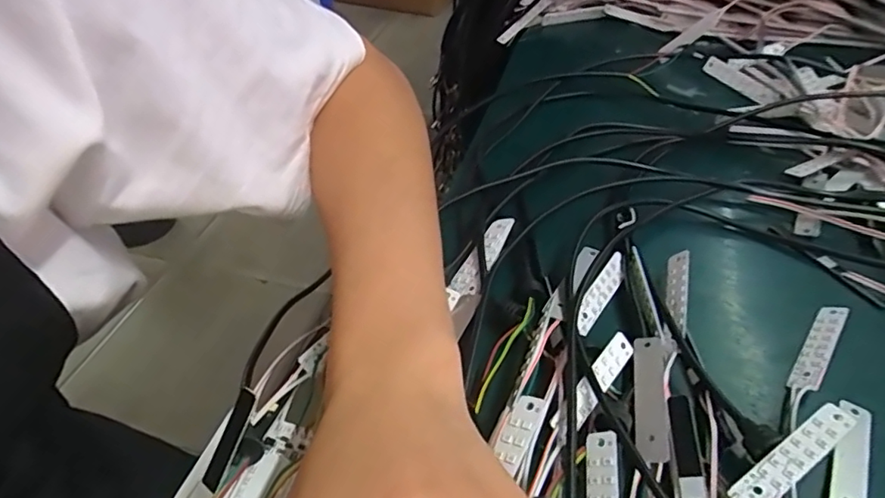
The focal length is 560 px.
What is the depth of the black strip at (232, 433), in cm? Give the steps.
Opposite edges: (251, 390), (208, 489)
Actual span ≈ 3.4 cm
Span in pixels = √((251 − 208)² + (489 − 390)²) = 108 px
Depth = focal length × actual span ÷ span in pixels = 560 × 3.4 ÷ 108 = 17.6 cm
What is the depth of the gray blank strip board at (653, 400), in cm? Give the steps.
Opposite edges: (651, 337), (653, 463)
Actual span ≈ 5.3 cm
Span in pixels = √((653 − 651)² + (463 − 337)²) = 126 px
Depth = focal length × actual span ÷ span in pixels = 560 × 5.3 ÷ 126 = 23.6 cm
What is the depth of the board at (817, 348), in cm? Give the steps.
Opposite edges: (836, 306), (800, 389)
Actual span ≈ 4.2 cm
Span in pixels = √((836 − 800)² + (389 − 306)²) = 90 px
Depth = focal length × actual span ÷ span in pixels = 560 × 4.2 ÷ 90 = 26.1 cm
